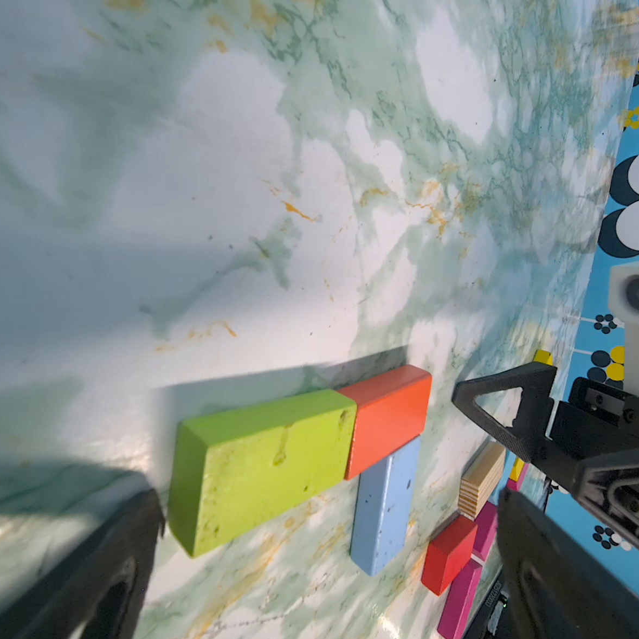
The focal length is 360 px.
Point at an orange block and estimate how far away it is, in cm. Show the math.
Location: (392, 396)
Opposite edges: (370, 379), (396, 450)
Apparent size = √((396 − 370)² + (450 − 379)²) = 76 px
True size ≈ 3.3 cm
Distance from the camera = focal length × true size ÷ apparent size = 360 × 3.3 ÷ 76 = 15.6 cm
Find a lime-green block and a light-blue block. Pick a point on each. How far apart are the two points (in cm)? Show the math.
Lime-green block: pixel (258, 457), depth ≈ 10.2 cm
Light-blue block: pixel (385, 482), depth ≈ 16.5 cm
Offset across the image ≈ 5.8 cm
Depth offset = 16.5 − 10.2 = 6.3 cm
Straight-line distance = √(offset across the image² + depth offset²) = √(5.8² + 6.3²) = 8.6 cm
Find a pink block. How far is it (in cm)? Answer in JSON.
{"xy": [464, 606], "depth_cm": 32.0}
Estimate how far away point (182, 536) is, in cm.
9.6
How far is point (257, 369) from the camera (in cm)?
11.5
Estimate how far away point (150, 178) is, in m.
0.08
